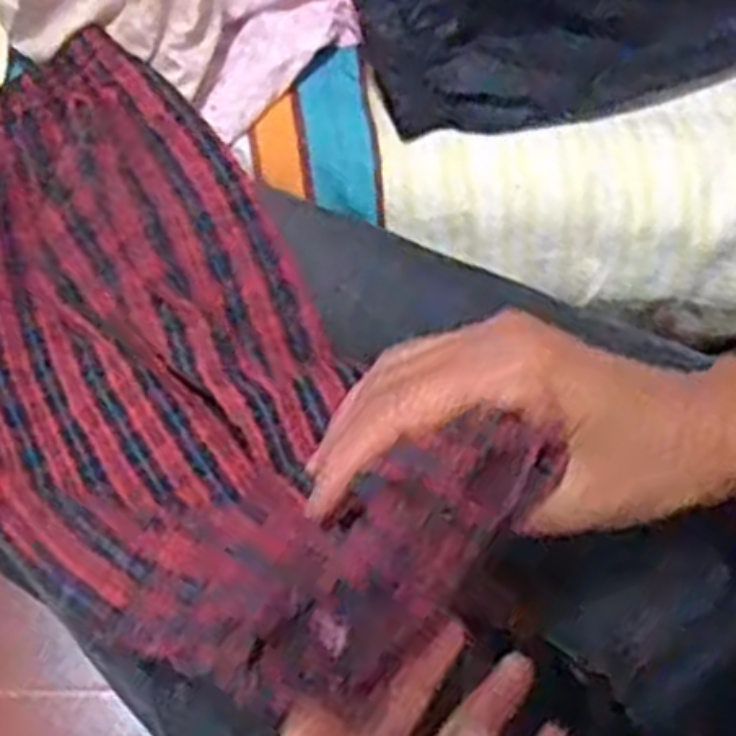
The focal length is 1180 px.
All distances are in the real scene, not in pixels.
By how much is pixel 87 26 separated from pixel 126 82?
3.7 centimetres

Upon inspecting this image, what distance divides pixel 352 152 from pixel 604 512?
251mm

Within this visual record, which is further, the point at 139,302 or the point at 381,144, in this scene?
the point at 381,144

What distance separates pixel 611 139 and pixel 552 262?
0.065m

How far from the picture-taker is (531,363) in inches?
14.52

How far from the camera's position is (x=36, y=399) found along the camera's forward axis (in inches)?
18.33

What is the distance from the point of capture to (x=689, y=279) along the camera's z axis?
580 mm

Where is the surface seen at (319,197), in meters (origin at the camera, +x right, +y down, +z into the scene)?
(-0.022, -0.079, 0.545)

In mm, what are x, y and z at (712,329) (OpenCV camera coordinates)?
(179, -20, 625)

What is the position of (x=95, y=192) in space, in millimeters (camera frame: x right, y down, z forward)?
(-112, -72, 477)

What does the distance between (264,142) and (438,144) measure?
0.082 meters

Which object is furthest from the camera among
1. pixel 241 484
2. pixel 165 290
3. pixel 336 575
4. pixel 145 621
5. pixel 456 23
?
pixel 456 23

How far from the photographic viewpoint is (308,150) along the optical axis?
1.812 ft

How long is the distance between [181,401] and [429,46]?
211 millimetres

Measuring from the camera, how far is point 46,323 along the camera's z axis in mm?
483

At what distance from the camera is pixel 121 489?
43.8 centimetres

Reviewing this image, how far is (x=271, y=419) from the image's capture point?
1.425 ft

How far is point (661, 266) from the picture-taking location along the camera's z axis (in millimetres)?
576

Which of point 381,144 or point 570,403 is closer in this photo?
point 570,403

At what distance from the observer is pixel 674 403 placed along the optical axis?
0.385 m

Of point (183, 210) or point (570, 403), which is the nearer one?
point (570, 403)

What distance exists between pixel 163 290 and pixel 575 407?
18.6cm

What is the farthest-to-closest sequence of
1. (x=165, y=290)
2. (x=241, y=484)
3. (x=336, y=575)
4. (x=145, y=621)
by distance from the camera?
(x=165, y=290), (x=241, y=484), (x=145, y=621), (x=336, y=575)
